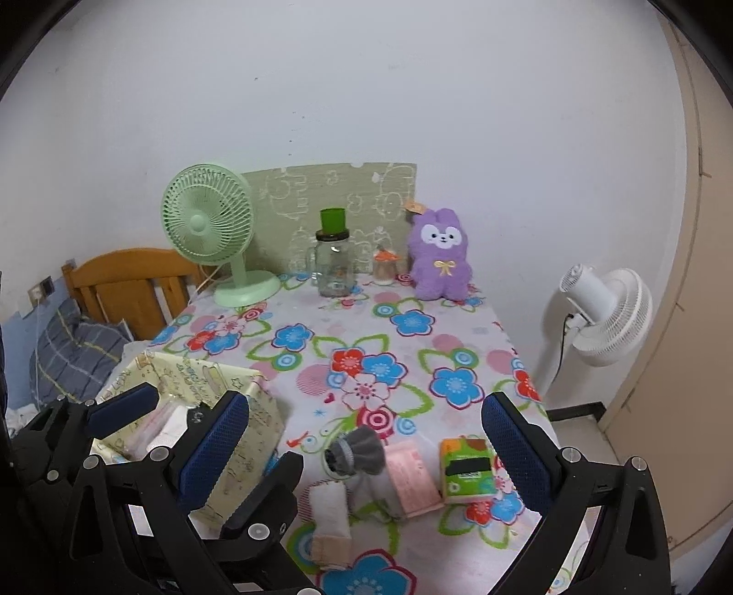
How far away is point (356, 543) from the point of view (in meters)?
0.197

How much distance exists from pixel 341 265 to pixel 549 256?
1.905 ft

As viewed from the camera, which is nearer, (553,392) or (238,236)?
(238,236)

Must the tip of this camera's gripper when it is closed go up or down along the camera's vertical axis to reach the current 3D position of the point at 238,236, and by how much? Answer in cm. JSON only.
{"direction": "up", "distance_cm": 18.5}

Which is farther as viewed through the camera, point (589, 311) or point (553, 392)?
point (553, 392)

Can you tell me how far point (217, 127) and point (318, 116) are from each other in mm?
272

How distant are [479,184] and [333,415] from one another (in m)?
0.603

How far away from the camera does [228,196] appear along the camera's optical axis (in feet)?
1.440

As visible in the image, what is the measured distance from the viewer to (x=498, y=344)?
1.488 ft

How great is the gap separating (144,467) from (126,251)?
3.293 ft

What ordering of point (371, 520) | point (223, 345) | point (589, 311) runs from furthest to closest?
point (589, 311) > point (223, 345) > point (371, 520)

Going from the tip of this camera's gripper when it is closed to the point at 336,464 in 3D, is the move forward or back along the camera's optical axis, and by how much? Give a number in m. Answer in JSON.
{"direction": "forward", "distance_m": 0.119}

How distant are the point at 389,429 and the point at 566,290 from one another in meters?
0.575

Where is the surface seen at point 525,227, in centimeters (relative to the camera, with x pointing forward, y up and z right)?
(63.4, 22.9, 42.5)

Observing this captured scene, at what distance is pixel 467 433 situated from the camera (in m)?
0.303

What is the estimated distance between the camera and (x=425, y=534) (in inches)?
7.92

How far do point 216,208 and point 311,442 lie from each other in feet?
1.392

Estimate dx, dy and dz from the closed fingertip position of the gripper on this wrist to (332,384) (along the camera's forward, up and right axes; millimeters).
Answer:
(257, -63, -46)

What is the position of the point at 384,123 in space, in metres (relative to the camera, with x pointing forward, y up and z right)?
(0.540, 0.436, 0.046)

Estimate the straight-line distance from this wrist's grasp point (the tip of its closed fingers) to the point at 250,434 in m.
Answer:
0.168

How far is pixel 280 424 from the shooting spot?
1.004 ft

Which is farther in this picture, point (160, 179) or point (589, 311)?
point (160, 179)

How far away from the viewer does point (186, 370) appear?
0.284 metres

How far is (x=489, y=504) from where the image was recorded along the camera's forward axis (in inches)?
8.65

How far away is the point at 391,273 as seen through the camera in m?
0.653

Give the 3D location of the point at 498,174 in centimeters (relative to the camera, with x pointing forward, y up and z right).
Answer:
(57.5, 34.1, 32.9)

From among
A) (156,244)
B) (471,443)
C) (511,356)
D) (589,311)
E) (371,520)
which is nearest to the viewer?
(371,520)
